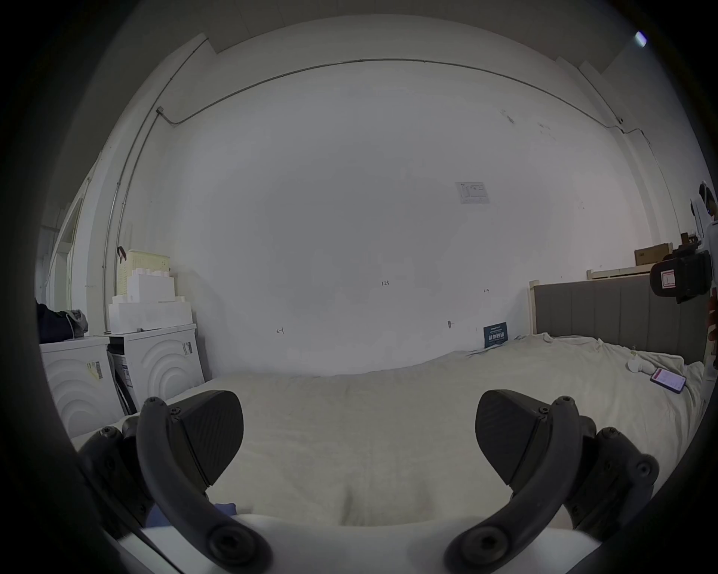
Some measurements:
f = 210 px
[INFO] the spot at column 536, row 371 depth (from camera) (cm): 58.0
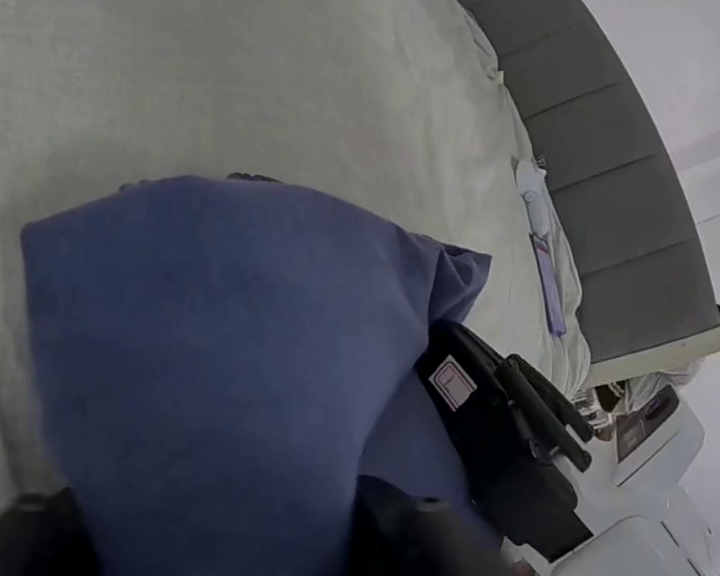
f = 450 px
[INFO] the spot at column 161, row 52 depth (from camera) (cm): 14.3
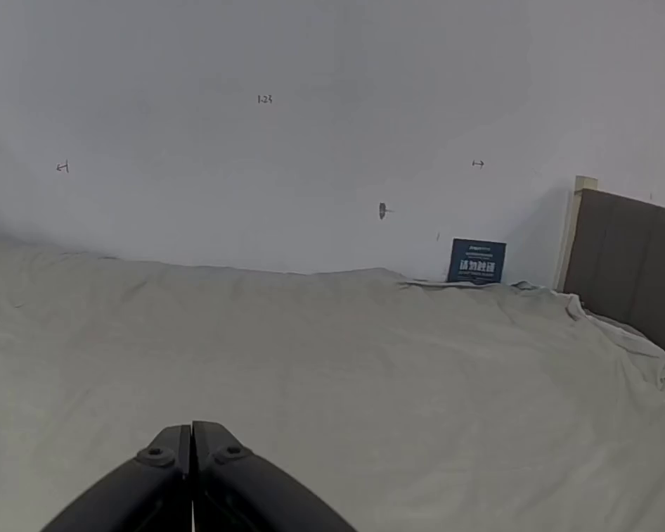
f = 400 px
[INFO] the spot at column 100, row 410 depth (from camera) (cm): 41.4
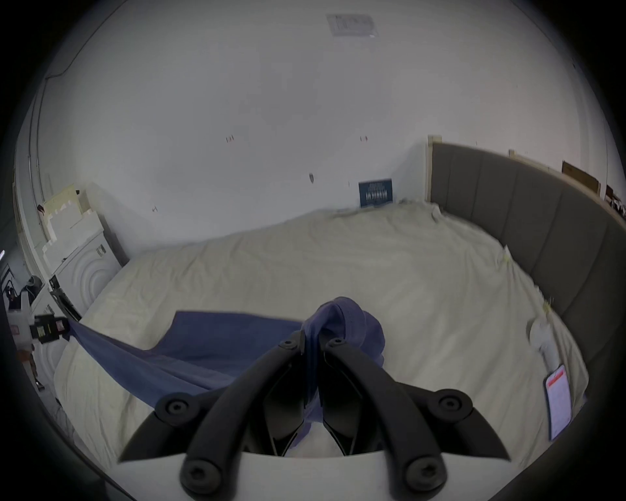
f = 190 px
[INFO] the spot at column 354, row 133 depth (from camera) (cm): 72.6
